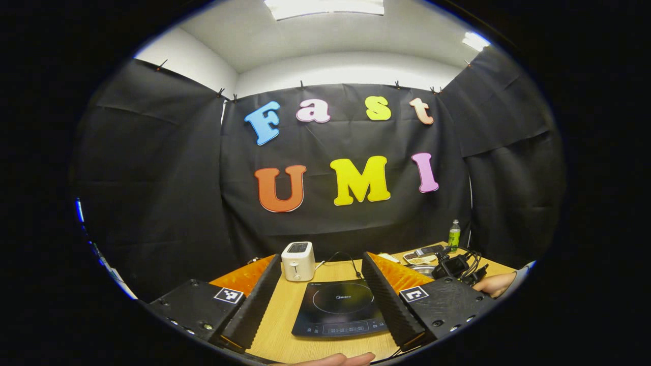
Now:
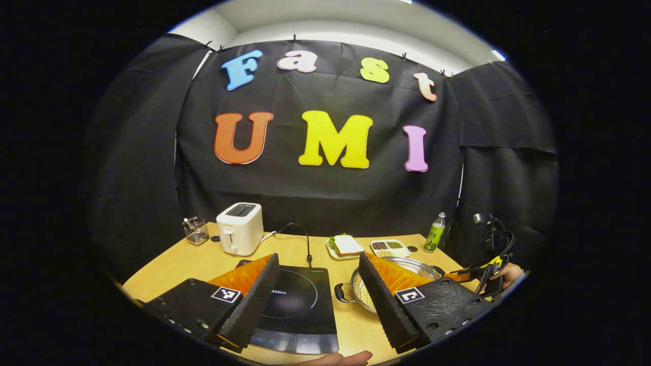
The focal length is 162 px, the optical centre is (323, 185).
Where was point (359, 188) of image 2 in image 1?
[387, 216]
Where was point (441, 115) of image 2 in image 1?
[440, 134]
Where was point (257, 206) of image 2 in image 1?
[309, 243]
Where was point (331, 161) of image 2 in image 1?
[360, 199]
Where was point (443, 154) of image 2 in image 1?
[450, 170]
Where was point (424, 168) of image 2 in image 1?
[435, 187]
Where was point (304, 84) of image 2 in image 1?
[324, 134]
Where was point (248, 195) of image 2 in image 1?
[296, 235]
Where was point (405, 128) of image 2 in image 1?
[413, 157]
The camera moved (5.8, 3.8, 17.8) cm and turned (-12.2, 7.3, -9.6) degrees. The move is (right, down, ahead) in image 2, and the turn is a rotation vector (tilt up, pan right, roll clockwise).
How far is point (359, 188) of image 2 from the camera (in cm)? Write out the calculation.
Match in image 1: (387, 216)
Lens distortion: small
With the camera's turn undone = (387, 216) rotated by (12.2, -7.3, 9.6) degrees = (360, 189)
Parallax in x = 360 - 359 = 1 px, too small to triangulate
Estimated depth ~ 76.0 cm
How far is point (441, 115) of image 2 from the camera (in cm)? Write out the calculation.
Match in image 1: (440, 134)
Lens distortion: too large to triangulate
Estimated depth ~ 69.8 cm
